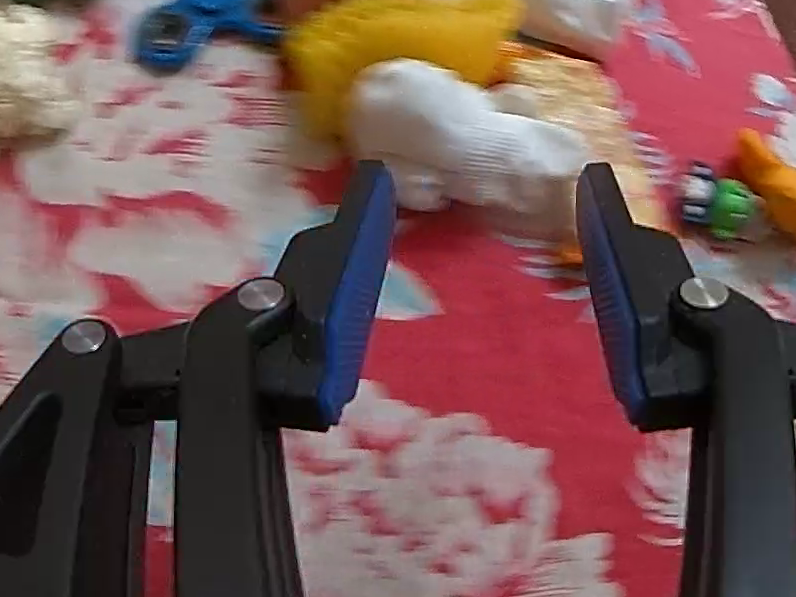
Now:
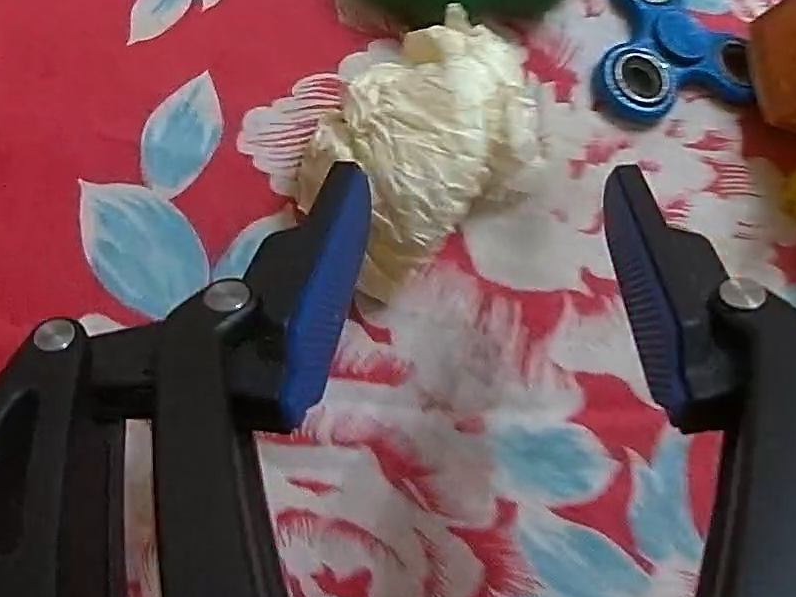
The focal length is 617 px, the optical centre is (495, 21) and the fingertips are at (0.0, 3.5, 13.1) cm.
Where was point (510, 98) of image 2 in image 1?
[11, 50]
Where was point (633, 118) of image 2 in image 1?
[157, 65]
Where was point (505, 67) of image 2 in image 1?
[27, 31]
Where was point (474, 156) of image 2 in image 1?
out of view
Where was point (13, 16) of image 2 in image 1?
out of view
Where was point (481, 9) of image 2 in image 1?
out of view
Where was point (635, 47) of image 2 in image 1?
[166, 6]
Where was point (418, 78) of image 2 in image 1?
out of view
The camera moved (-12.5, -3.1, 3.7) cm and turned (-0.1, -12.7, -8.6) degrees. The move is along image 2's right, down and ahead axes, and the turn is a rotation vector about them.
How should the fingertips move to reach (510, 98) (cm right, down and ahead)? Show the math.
Match in image 1: (11, 50)
Lens distortion: too large to triangulate
Depth ≈ 15.3 cm
Right of the camera = (x - centre x) · depth / focal length = (510 - 495) · 15.3 / 617 = 0.4 cm
Down from the camera = (y - centre y) · depth / focal length = (98 - 21) · 15.3 / 617 = 1.9 cm
Offset = (right, down, depth) - fingertips = (0.4, 1.9, 15.3) - (0.0, 3.5, 13.1) = (0.4, -1.6, 2.2) cm
Between the fingers? no
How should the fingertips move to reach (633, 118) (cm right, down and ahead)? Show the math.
Match in image 1: (157, 65)
Lens distortion: too large to triangulate
Depth ≈ 19.7 cm
Right of the camera = (x - centre x) · depth / focal length = (633 - 495) · 19.7 / 617 = 4.4 cm
Down from the camera = (y - centre y) · depth / focal length = (118 - 21) · 19.7 / 617 = 3.1 cm
Offset = (right, down, depth) - fingertips = (4.4, 3.1, 19.7) - (0.0, 3.5, 13.1) = (4.4, -0.4, 6.6) cm
Between the fingers? no
